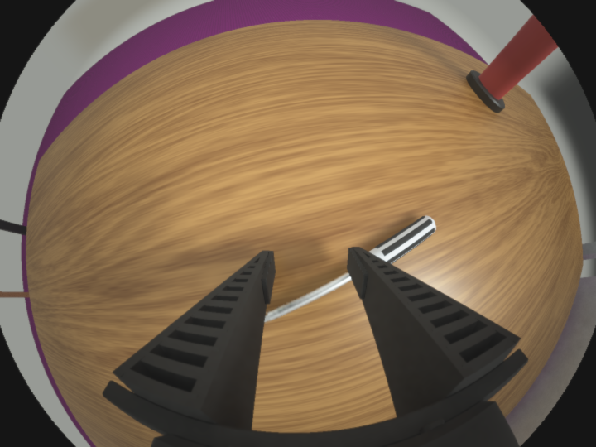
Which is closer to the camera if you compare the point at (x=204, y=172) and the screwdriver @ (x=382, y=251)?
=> the screwdriver @ (x=382, y=251)
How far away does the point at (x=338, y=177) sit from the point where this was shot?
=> 0.137 meters
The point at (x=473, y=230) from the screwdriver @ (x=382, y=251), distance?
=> 0.116 meters
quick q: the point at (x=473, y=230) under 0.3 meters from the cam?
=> yes
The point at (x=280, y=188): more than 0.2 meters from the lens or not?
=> no
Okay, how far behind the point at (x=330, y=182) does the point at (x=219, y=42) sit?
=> 0.037 meters
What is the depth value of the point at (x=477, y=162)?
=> 0.147 meters
